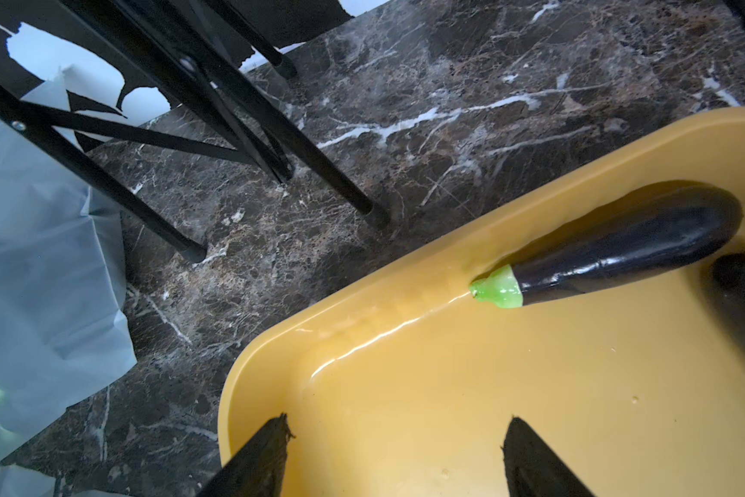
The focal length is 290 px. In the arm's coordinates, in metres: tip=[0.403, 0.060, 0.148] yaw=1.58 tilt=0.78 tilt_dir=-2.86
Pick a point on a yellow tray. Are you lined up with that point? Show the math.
Yellow tray: pixel (430, 403)
Where the gripper would land if it went straight down: (438, 389)
Offset right in the image: about -0.006 m
Offset up in the image: about -0.010 m
Image right, in the arm's axes = (cos(yaw), sin(yaw)) = (cos(1.58), sin(1.58)) = (-0.009, 1.000)
Image up, in the arm's axes = (-sin(yaw), cos(yaw)) = (-1.000, -0.009)
Move = offset right * image right + offset up * image up = -0.006 * (-0.009, 1.000) + (-0.010) * (-1.000, -0.009) = (0.010, -0.006) m
Target = tip + move = (0.403, 0.060) + (0.010, -0.006) = (0.413, 0.054) m
Length of the move = sqrt(0.010^2 + (-0.006)^2) = 0.012 m
Lined up (within 0.02 m)? 0.012 < 0.02, so yes
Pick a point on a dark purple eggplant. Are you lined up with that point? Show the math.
Dark purple eggplant: pixel (618, 248)
Where the gripper would land if it went straight down: (438, 389)
Offset right in the image: about 0.116 m
Offset up in the image: about 0.082 m
Image right, in the arm's axes = (cos(yaw), sin(yaw)) = (cos(1.58), sin(1.58)) = (-0.009, 1.000)
Image up, in the arm's axes = (-sin(yaw), cos(yaw)) = (-1.000, -0.009)
Move = offset right * image right + offset up * image up = 0.116 * (-0.009, 1.000) + 0.082 * (-1.000, -0.009) = (-0.083, 0.115) m
Target = tip + move = (0.403, 0.060) + (-0.083, 0.115) = (0.320, 0.175) m
Length of the move = sqrt((-0.083)^2 + 0.115^2) = 0.142 m
Lined up (within 0.02 m)? 0.142 >= 0.02, so no
